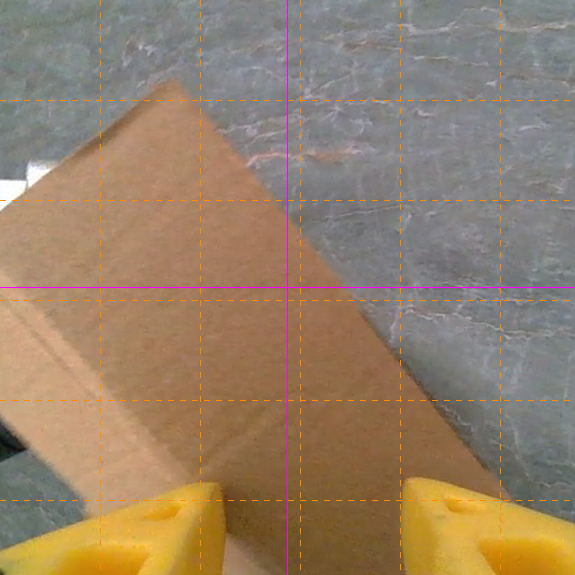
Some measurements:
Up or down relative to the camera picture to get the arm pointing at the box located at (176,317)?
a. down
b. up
b
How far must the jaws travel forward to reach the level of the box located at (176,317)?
1.8cm.
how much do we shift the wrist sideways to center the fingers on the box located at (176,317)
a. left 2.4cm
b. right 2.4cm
a
